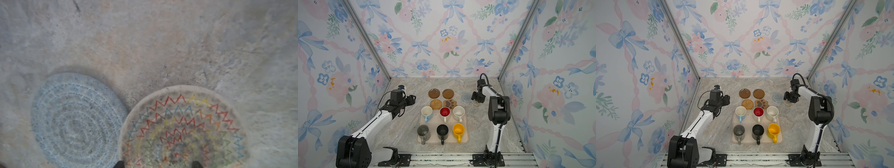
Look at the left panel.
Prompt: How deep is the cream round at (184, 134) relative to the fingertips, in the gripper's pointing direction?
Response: 1.4 centimetres

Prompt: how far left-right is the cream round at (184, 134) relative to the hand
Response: 2.3 centimetres right

